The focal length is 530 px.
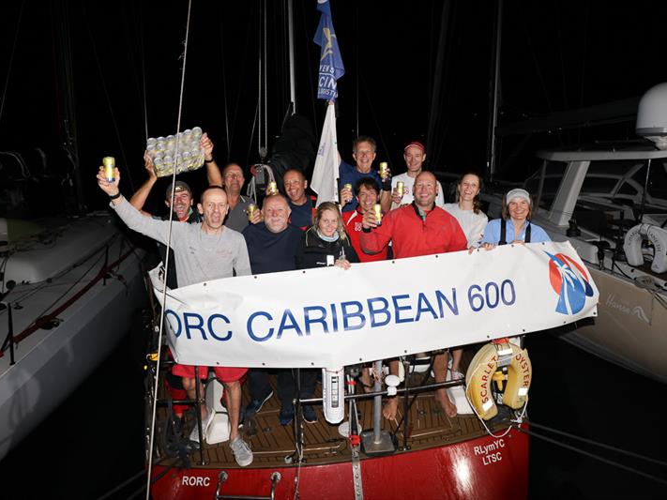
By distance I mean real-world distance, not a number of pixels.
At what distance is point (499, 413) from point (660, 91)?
4.74 meters

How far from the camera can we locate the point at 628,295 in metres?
6.43

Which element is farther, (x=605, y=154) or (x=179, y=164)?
(x=605, y=154)

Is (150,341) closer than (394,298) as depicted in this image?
No

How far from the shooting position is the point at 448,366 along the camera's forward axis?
17.7 ft

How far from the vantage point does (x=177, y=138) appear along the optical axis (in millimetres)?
3319

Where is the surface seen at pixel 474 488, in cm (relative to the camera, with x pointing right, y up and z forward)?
(113, -192, 423)

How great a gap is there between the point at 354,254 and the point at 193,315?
1.36 metres

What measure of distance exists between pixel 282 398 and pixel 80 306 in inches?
147

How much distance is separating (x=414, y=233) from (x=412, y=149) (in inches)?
54.4

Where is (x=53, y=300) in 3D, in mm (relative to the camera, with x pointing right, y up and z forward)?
(-3637, -659, 6878)

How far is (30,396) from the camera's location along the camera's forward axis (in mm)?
5610

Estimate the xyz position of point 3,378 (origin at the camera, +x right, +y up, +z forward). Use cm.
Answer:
(-332, -129, 531)

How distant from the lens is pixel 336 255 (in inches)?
169

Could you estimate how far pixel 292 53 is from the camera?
826 cm

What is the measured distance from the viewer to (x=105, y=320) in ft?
24.5

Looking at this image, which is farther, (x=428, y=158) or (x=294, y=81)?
(x=428, y=158)

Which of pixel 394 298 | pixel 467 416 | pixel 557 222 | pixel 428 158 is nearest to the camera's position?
pixel 394 298

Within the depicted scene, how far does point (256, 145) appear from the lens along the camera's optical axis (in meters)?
29.0

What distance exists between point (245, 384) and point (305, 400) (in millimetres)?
1156

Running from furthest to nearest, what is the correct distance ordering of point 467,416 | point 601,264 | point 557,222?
point 557,222 → point 601,264 → point 467,416

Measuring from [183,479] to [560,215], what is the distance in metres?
6.77

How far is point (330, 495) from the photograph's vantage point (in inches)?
161
